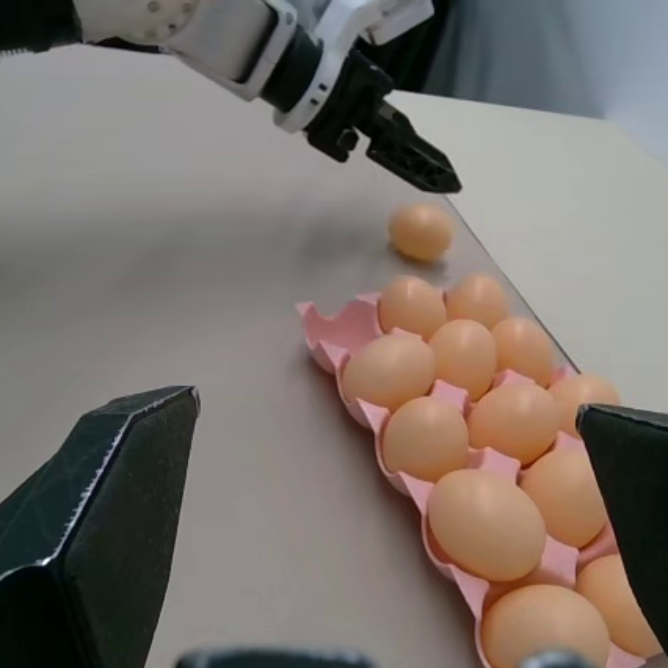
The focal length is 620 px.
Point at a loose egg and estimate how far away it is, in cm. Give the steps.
Position in the image: (421, 231)
Endpoints: (391, 219), (449, 248)
Span in pixels = sqrt((449 - 391)^2 + (248 - 219)^2) = 65 px
Physical span: about 5.0 cm
Distance = focal length * physical span / span in pixels = 620 * 5.0 / 65 = 47.7 cm
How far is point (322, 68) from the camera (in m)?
0.374
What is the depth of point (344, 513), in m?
0.290
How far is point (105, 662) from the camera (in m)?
0.063
